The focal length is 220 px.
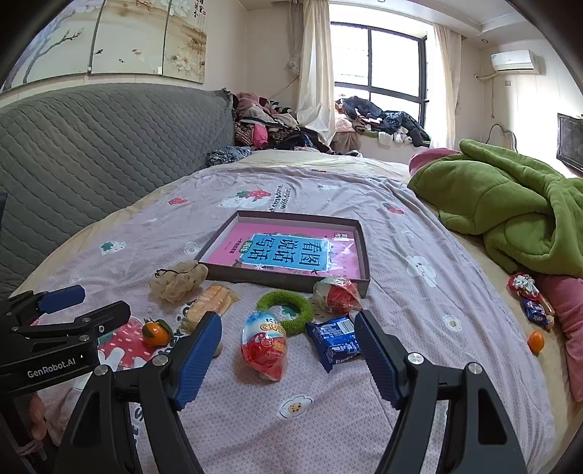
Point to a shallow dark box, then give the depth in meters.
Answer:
[363, 252], 0.415 meters

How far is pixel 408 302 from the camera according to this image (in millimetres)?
315

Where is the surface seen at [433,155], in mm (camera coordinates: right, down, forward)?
(582, -400, 699)

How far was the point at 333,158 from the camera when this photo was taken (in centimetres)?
142.5

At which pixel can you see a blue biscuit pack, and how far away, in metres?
(333, 341), 0.239 metres

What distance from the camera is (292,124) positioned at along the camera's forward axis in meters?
1.94

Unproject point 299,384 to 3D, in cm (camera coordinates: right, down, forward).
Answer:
(1.1, 13.8, 21.0)

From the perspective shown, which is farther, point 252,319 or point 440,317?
point 440,317

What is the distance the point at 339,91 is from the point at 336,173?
8.895ft

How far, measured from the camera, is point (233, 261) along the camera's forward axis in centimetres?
41.9

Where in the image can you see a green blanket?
(510, 212)

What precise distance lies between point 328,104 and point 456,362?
2692mm

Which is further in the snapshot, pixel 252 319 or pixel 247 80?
pixel 247 80

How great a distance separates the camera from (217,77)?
1569mm

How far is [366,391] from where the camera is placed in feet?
0.66

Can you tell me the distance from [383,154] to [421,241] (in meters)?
2.55

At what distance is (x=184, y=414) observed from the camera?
0.17 meters

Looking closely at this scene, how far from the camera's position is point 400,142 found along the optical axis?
236.6 centimetres

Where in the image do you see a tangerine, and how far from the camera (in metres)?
(157,333), 0.235 metres

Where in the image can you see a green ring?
(286, 308)

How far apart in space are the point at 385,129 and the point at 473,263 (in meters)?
2.67

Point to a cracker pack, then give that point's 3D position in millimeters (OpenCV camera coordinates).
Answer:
(211, 305), at (-106, 68, 288)

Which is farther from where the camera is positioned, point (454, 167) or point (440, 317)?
point (454, 167)
